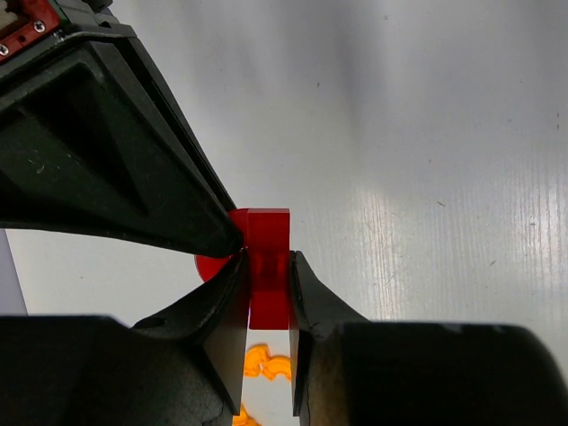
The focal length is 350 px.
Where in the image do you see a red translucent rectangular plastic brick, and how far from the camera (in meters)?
(269, 257), 0.136 meters

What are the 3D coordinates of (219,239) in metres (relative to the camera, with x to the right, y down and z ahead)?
(-0.023, 0.010, 0.128)

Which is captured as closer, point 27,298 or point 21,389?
point 21,389

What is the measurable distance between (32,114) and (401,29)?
0.250 m

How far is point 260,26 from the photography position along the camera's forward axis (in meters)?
0.299

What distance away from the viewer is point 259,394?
1.247ft

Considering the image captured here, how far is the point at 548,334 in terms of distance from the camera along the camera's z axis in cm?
25.8

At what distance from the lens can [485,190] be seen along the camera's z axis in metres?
0.256

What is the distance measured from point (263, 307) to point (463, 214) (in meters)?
0.196

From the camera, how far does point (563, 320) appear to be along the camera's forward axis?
253 millimetres

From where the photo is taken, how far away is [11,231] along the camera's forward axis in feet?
1.666

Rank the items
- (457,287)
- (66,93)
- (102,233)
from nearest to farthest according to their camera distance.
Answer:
1. (66,93)
2. (102,233)
3. (457,287)

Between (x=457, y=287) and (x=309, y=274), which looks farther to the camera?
(x=457, y=287)

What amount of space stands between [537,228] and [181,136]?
9.95 inches

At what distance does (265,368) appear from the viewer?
1.194 feet

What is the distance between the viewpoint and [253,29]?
0.989 feet

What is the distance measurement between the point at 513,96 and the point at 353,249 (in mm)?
162

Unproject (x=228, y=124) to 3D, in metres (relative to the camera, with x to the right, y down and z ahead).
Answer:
(-0.052, -0.083, 0.329)
